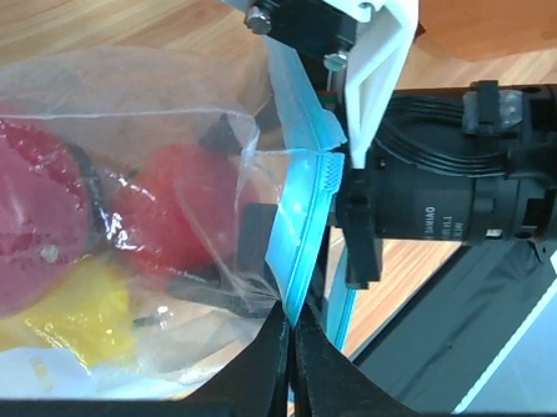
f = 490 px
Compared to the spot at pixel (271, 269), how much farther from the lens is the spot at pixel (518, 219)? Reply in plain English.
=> by 0.025 meters
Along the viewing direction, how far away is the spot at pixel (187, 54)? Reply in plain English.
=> About 0.301 meters.
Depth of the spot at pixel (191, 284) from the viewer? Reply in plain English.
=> Approximately 0.248 meters.
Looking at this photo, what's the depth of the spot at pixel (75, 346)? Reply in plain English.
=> About 0.246 meters.
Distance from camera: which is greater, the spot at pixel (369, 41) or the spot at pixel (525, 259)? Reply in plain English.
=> The spot at pixel (525, 259), it's more distant.
